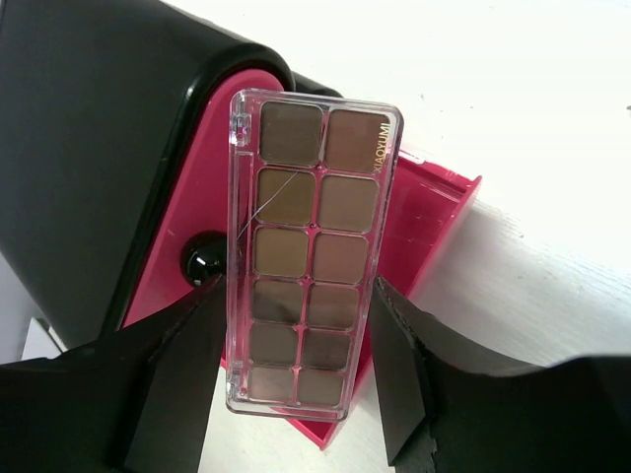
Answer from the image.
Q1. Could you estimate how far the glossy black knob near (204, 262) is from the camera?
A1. I'd estimate 0.179m.

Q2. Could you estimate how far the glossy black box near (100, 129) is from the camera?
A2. I'd estimate 0.176m.

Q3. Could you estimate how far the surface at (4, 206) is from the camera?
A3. I'd estimate 0.230m.

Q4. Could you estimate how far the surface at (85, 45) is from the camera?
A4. I'd estimate 0.181m.

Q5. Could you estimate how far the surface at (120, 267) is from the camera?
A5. I'd estimate 0.171m.

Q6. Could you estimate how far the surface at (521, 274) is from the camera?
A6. I'd estimate 0.252m.

